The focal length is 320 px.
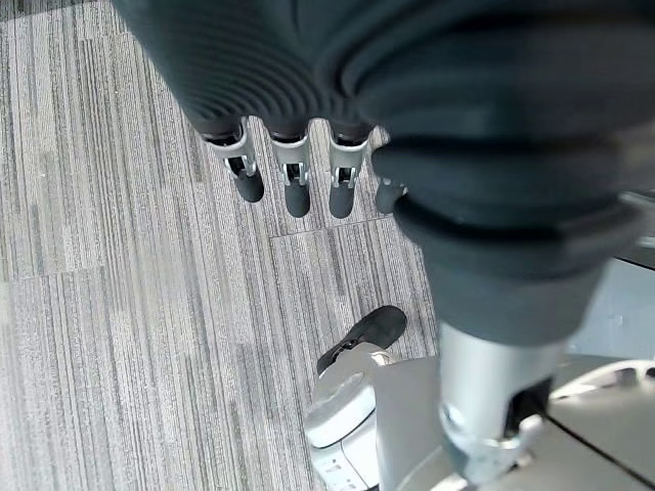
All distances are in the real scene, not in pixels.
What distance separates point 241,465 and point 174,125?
588 mm

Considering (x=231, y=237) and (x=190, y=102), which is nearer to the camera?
(x=190, y=102)

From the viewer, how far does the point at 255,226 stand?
55.7cm

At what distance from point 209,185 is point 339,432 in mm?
480

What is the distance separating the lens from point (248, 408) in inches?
20.72

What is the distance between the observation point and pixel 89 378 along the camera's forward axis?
51.7 centimetres

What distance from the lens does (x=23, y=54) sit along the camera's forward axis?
22.35 inches

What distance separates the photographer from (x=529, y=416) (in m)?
0.07

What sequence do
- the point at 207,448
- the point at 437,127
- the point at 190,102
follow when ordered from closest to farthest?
the point at 437,127, the point at 190,102, the point at 207,448

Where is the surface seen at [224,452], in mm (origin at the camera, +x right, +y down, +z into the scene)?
(-180, 304, 516)

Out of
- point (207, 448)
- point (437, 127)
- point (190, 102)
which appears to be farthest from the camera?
point (207, 448)

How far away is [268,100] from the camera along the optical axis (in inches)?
3.10

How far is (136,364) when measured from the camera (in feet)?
1.72

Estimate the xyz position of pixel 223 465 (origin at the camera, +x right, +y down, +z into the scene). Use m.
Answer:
(-0.181, 0.324, 0.514)

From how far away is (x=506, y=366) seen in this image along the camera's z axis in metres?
0.07

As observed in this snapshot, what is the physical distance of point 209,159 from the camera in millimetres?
564

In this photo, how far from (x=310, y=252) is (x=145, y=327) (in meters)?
0.30

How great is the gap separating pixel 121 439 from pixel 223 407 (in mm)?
166

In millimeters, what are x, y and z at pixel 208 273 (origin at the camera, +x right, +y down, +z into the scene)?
(-218, 16, 545)

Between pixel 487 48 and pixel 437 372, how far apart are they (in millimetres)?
127

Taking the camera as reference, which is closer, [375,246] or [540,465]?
[540,465]

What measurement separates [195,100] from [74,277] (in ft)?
2.00

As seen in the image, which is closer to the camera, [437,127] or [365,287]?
[437,127]
